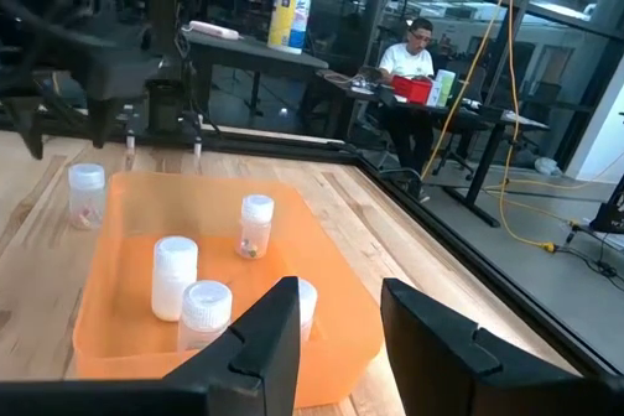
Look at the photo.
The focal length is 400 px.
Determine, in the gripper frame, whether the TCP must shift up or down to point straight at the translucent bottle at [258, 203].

It's down in the gripper's frame.

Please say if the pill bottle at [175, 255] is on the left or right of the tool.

For the pill bottle at [175, 255], it's left.

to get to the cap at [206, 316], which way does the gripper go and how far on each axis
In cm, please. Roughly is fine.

Move 7cm left, 9cm down and 12cm forward.

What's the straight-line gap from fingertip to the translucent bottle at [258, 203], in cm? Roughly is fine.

Around 31cm, I'd say.

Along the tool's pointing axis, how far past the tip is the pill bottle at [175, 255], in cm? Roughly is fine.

17cm along the approach axis.

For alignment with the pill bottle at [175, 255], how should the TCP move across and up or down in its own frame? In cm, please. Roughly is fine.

It's 11cm left and 7cm down.

